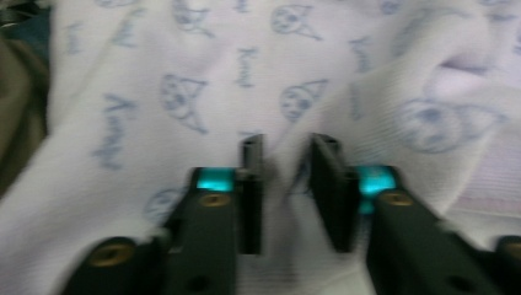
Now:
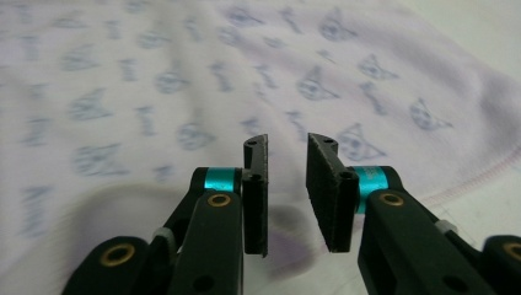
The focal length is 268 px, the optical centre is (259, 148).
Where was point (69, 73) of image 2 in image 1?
out of view
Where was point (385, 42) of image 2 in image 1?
out of view
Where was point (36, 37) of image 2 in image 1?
out of view
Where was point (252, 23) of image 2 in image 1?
out of view
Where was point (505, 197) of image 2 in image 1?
out of view
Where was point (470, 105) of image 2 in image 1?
out of view
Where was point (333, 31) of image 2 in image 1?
out of view
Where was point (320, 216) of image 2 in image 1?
on the gripper
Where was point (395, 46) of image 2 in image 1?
out of view
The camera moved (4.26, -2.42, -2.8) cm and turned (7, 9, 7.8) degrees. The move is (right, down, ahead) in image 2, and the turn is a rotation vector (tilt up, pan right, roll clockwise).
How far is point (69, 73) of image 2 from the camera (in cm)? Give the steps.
Same point in image 1: out of view, so can't triangulate
Depth by eye: about 20.0 cm
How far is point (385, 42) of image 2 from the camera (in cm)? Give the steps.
Same point in image 1: out of view, so can't triangulate
Depth by eye: about 23.2 cm
